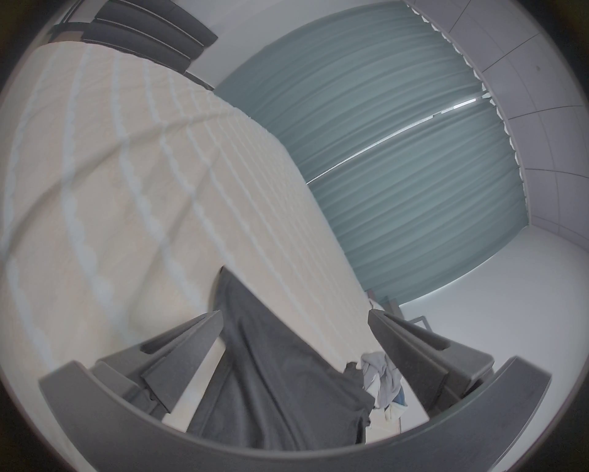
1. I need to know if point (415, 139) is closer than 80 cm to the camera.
no
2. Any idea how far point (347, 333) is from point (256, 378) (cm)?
44.8
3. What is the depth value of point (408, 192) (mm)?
1228
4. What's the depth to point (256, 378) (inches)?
5.6
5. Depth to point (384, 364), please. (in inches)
18.2
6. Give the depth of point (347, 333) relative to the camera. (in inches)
19.1
